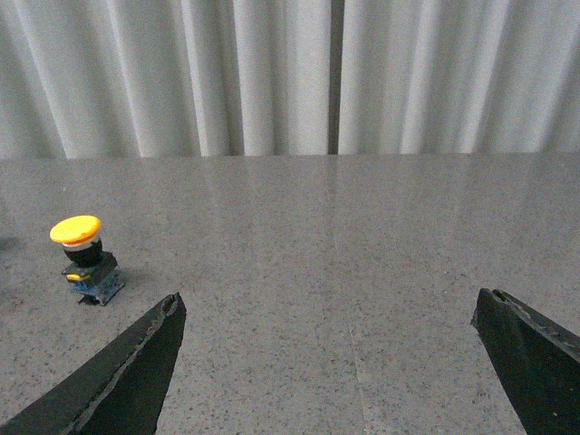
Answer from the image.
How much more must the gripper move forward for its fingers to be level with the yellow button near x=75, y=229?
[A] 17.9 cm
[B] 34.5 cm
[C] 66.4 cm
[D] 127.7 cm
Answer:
[A]
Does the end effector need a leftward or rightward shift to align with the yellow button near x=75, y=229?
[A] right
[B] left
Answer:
[B]
